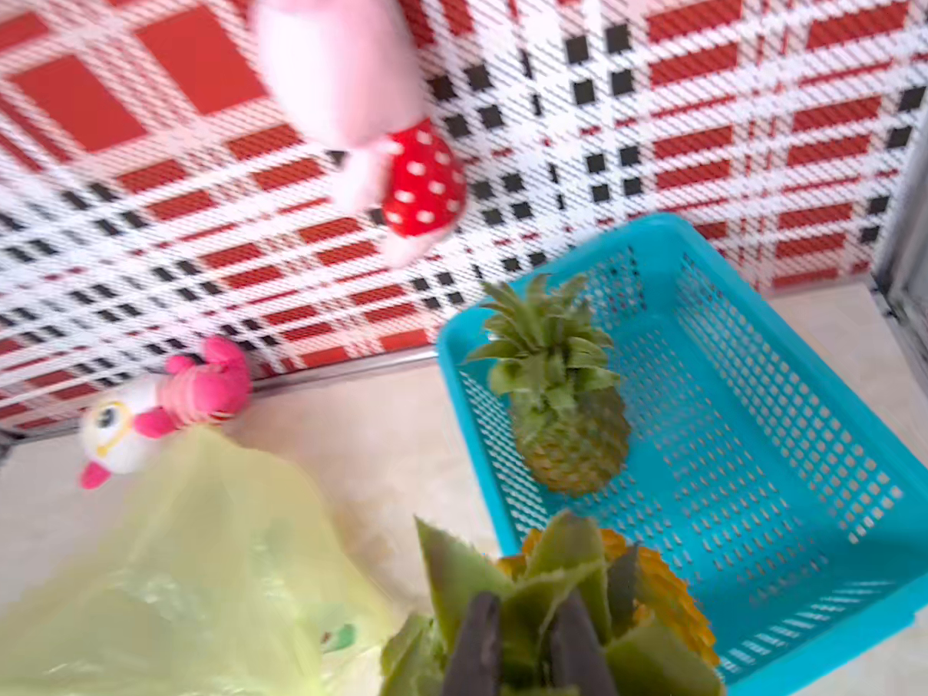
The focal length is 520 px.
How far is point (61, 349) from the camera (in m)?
0.651
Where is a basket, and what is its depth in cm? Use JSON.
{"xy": [784, 502], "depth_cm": 42.9}
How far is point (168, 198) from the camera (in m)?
0.491
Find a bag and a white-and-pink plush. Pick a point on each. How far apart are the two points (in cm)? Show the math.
Bag: pixel (150, 684), depth ~ 33.5 cm
White-and-pink plush: pixel (339, 64), depth ~ 28.9 cm
Gap across the image ~ 38.0 cm
Depth gap = 33.5 - 28.9 = 4.6 cm
Distance = sqrt(gap across the image**2 + depth gap**2) = sqrt(38.0**2 + 4.6**2) = 38.3 cm
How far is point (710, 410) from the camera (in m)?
0.490
